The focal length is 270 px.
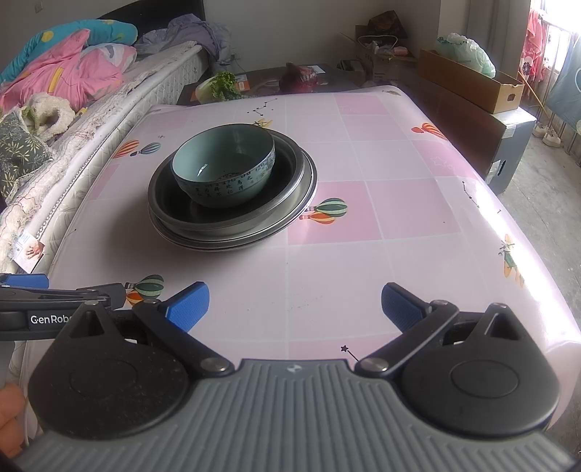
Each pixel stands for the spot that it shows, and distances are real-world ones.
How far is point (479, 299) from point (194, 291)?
0.826 ft

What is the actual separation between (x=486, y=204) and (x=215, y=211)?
0.342 m

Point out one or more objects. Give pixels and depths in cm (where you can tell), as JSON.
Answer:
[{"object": "dark deep plate", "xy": [232, 217]}, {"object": "teal bowl", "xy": [223, 165], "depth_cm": 32.4}, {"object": "table", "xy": [381, 203], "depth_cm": 31.1}]

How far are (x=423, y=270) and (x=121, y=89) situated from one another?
0.863 m

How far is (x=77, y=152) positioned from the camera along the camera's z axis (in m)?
0.429

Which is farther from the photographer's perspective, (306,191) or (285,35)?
(285,35)

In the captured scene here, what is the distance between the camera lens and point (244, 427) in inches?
1.50

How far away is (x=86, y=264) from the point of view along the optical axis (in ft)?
0.872

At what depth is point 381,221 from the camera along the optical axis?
11.48 inches

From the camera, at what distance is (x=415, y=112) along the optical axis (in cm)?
49.4

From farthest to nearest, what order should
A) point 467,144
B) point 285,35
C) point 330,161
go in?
point 285,35, point 467,144, point 330,161

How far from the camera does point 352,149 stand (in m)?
0.393

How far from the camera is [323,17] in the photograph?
1.445m

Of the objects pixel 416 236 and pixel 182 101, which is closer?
pixel 416 236

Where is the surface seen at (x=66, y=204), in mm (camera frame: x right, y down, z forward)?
(-467, -36, 410)

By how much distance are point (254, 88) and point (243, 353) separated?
751 millimetres

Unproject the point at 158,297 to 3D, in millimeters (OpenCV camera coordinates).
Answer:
(-136, 75, 239)

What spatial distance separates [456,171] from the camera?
348 mm
